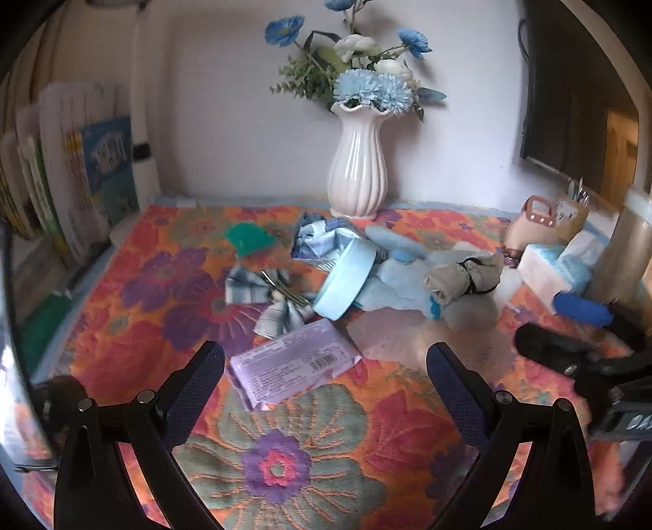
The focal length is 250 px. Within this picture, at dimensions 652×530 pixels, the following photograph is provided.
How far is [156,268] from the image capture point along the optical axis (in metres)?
0.249

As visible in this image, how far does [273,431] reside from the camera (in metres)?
0.129

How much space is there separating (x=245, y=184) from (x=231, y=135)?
101 millimetres

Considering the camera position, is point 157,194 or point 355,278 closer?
point 355,278

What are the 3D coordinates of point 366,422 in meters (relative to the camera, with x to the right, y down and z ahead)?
(0.027, 0.095, 0.137)

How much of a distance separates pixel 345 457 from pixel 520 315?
0.784ft

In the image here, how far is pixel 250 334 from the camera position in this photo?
19.1 centimetres

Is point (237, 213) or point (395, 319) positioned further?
point (237, 213)

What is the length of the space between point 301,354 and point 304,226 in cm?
13.1

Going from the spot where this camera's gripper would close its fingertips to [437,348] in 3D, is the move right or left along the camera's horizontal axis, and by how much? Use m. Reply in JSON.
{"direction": "right", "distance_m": 0.050}

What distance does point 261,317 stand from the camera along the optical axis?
0.190 m

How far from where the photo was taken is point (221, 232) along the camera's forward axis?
321 millimetres

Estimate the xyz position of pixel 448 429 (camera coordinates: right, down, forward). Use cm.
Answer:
(8.3, 10.5, 12.8)

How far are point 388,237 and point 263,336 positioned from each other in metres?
0.145

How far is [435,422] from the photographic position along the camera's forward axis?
5.25 inches

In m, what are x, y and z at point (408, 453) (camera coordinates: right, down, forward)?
(0.052, 0.111, 0.117)

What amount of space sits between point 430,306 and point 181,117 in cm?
48.6

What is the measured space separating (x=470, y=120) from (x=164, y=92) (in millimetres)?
603

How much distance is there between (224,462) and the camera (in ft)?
0.352

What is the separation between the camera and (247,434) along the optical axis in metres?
0.125

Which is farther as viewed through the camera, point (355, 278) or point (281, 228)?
point (281, 228)

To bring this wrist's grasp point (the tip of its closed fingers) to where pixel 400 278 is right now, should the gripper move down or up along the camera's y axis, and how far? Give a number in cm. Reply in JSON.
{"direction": "up", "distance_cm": 3.0}

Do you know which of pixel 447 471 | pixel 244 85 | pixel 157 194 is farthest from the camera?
pixel 157 194

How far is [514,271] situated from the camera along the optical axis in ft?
0.686

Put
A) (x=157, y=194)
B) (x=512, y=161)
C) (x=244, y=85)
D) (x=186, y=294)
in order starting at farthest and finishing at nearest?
1. (x=512, y=161)
2. (x=157, y=194)
3. (x=244, y=85)
4. (x=186, y=294)

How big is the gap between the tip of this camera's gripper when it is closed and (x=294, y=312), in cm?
7.1

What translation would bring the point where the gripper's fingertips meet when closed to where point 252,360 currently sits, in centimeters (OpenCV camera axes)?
(-4.4, 2.1, 1.8)
